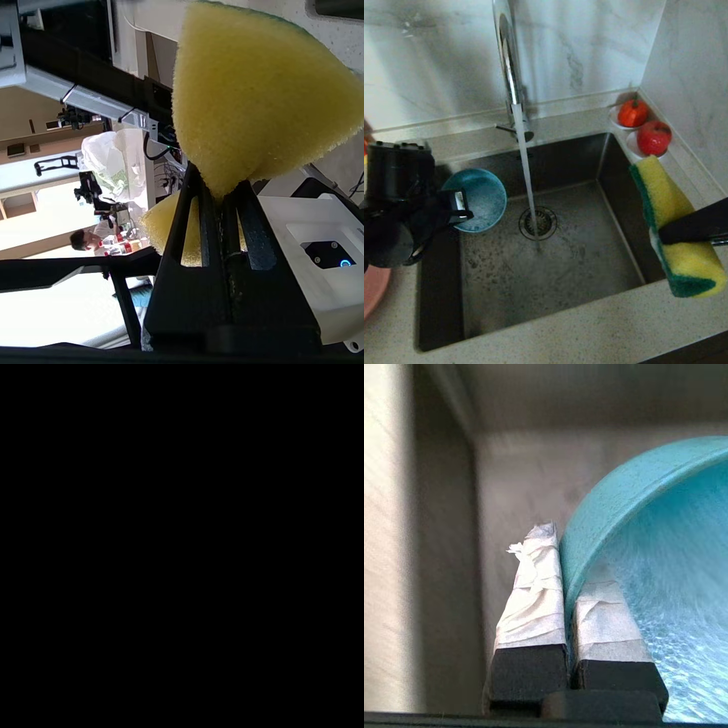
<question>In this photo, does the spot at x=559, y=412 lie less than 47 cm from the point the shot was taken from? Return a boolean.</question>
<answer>true</answer>
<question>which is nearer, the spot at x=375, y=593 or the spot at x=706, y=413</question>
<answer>the spot at x=375, y=593</answer>
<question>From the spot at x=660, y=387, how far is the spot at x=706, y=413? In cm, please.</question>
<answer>approx. 9.5 cm</answer>
